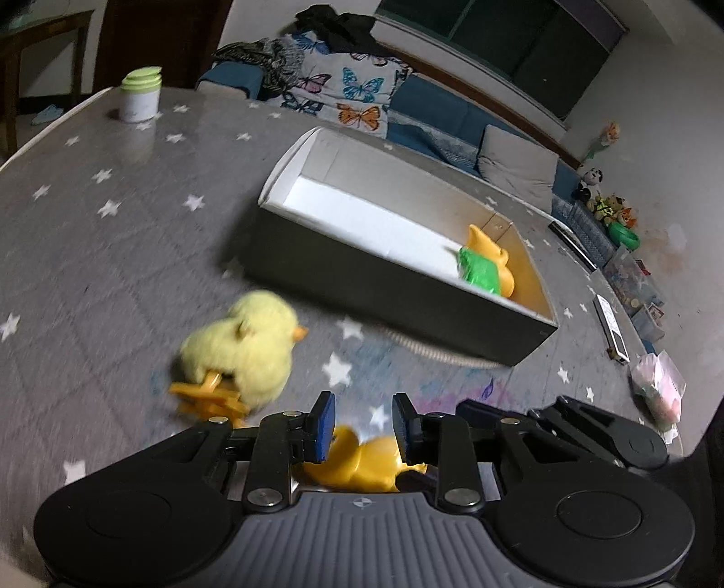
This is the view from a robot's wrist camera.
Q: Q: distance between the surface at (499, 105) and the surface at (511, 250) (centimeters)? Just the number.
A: 232.3
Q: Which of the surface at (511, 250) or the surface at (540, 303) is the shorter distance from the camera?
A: surface at (540, 303)
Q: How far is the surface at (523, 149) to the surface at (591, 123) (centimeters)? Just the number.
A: 120.0
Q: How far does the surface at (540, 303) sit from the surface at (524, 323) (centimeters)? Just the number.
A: 5.8
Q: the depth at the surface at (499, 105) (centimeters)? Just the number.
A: 208.4
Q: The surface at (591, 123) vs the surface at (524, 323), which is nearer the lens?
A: surface at (524, 323)
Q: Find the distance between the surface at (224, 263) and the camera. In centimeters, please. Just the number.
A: 26.3
